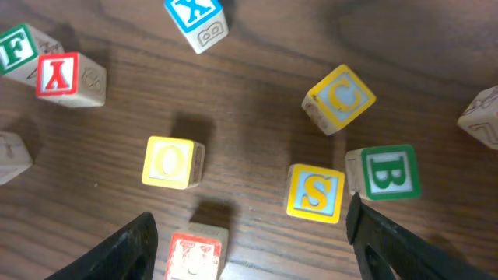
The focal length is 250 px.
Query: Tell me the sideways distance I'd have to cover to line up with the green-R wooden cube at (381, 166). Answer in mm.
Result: 77 mm right
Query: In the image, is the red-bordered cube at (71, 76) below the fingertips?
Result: no
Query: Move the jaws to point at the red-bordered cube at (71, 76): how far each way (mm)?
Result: 117 mm left; 39 mm up
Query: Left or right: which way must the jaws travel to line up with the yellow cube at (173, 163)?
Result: left
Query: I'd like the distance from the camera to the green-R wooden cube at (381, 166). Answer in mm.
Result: 143 mm
